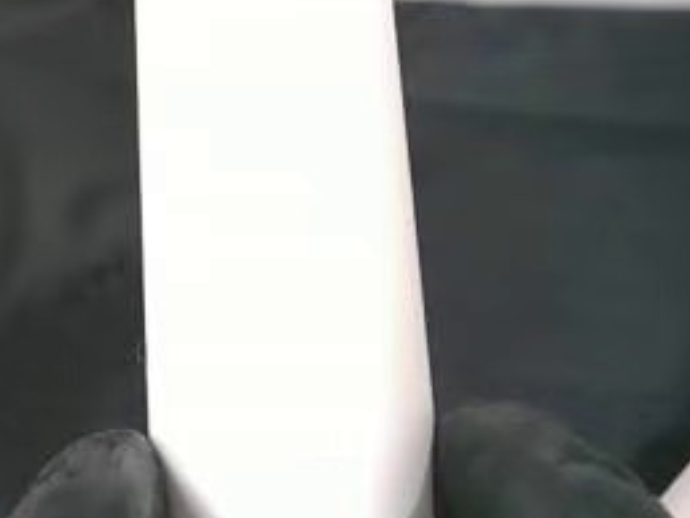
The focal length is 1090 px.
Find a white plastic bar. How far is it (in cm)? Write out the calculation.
Position in the image: (283, 312)
Endpoints: (145, 259), (416, 247)
Apparent span = √((416 - 145)² + (259 - 247)²) = 271 px
True span ≈ 2.4 cm
Depth = focal length × true span / apparent span = 1090 × 2.4 / 271 = 9.7 cm
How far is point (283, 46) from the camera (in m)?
0.107
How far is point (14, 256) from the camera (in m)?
0.340
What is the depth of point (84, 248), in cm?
33.9
